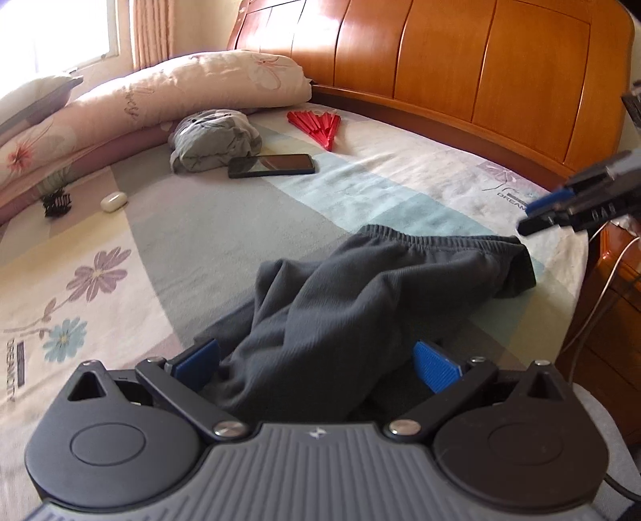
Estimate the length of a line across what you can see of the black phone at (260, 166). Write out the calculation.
Physical span ~ 16.5 cm
Endpoints: (227, 168), (315, 163)
Span in the image = sqrt((315 - 227)**2 + (168 - 163)**2) = 88 px
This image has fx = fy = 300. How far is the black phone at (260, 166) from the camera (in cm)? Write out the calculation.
Distance = focal length * physical span / span in the image = 300 * 16.5 / 88 = 56.2 cm
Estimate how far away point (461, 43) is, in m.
0.520
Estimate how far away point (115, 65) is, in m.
1.344
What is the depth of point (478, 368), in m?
0.086
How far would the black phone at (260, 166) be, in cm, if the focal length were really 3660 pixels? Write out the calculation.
Distance = focal length * physical span / span in the image = 3660 * 16.5 / 88 = 686.2 cm
